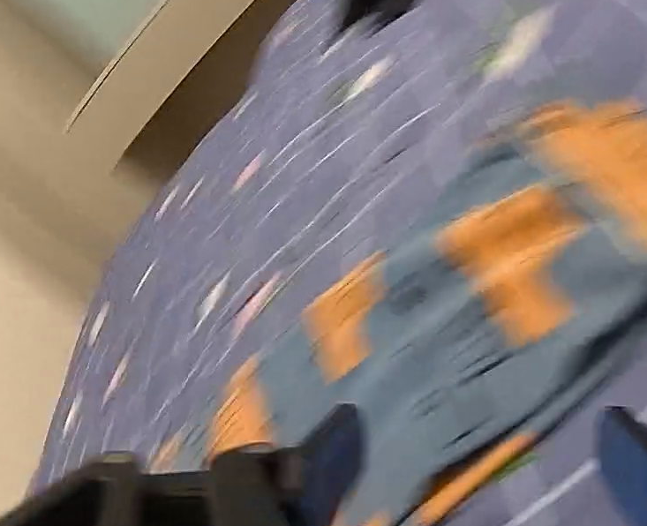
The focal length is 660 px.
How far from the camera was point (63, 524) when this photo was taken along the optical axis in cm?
8.0

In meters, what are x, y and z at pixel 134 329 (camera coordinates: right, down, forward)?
(-0.255, 0.086, 0.848)

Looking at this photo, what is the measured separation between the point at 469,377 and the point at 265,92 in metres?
0.939

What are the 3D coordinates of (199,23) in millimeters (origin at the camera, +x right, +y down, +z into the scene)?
(-366, -652, 1717)

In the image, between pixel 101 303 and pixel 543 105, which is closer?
pixel 543 105

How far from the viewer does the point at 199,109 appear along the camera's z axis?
2008 millimetres

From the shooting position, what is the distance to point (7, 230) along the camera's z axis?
2042 mm

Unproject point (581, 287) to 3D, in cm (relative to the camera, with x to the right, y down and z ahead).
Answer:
(8.8, 0.8, 21.3)

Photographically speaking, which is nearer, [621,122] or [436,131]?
[621,122]

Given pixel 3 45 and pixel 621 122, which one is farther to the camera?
pixel 3 45

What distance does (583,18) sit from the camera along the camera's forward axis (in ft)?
1.044

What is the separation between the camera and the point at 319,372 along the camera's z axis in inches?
13.06

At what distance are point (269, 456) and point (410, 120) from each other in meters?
0.397

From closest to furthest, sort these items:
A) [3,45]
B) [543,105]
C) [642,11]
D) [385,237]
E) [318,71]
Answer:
[642,11] < [543,105] < [385,237] < [318,71] < [3,45]

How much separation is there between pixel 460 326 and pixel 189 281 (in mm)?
535

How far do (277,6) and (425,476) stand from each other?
1791 mm

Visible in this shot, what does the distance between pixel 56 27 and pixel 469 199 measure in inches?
89.04

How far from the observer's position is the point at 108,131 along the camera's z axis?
1.874 metres

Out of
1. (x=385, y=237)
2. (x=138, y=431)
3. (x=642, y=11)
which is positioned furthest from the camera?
(x=138, y=431)

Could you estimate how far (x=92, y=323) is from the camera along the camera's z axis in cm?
122.0

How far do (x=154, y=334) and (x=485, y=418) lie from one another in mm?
593

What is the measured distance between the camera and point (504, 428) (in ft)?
0.678

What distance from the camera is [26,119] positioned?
1.840m
